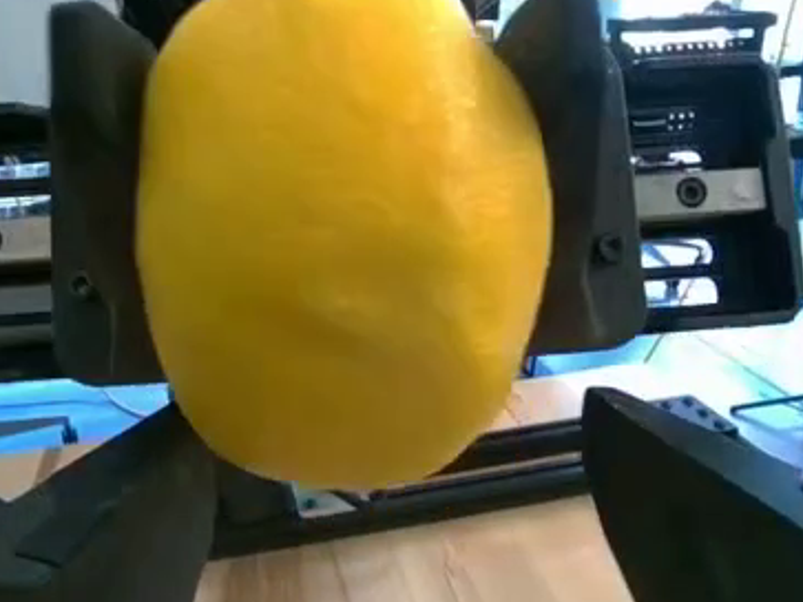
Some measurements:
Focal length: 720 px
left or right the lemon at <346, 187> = left
